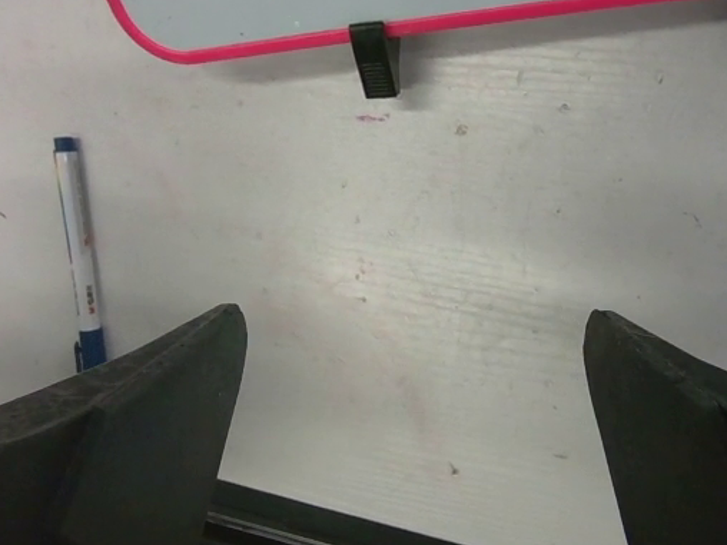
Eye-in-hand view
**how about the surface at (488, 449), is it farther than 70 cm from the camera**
No.

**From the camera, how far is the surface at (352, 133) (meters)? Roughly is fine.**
Somewhere near 0.28 m.

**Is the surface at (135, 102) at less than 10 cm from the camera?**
No.

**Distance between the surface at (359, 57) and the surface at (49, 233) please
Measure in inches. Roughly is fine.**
About 8 in, straight-line.

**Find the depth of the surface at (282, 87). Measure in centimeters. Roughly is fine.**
The depth is 28 cm.

